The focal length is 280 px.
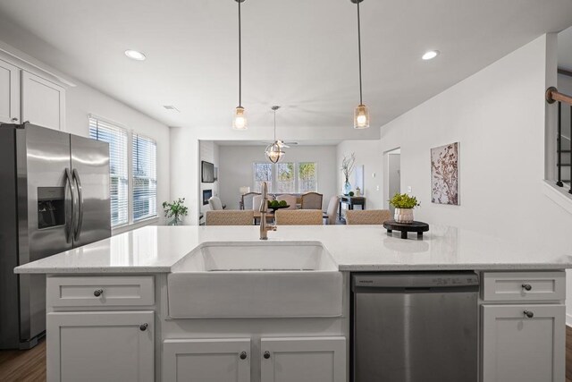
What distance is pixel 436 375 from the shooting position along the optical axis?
3.81 feet

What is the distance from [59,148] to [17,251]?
0.82m

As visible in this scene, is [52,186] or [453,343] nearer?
[453,343]

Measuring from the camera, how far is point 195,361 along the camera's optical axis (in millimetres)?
1140

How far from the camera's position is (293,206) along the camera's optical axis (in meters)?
6.43

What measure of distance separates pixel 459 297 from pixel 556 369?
1.71 ft

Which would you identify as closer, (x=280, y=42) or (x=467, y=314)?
(x=467, y=314)

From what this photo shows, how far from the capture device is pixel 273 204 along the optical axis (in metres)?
4.53

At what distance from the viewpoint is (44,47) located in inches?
102

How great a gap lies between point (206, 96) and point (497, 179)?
3.77 m

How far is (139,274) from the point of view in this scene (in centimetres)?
117

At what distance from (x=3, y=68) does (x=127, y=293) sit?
216 centimetres

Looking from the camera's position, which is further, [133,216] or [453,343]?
[133,216]

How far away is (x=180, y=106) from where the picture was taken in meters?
4.48

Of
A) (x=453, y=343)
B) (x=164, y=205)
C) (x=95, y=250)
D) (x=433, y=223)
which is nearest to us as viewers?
(x=453, y=343)

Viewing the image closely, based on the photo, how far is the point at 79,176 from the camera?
7.89 ft

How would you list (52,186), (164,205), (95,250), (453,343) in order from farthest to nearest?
(164,205) > (52,186) > (95,250) > (453,343)

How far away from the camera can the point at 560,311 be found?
1.18 m

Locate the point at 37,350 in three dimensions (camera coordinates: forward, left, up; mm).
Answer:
(2016, 1810, -1161)

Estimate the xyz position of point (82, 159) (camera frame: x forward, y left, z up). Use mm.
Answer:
(2469, 1818, 280)

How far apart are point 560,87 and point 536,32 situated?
2.03 m

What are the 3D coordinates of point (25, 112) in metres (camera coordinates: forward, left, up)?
(2.24, 2.12, 0.64)

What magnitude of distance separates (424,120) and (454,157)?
3.42ft
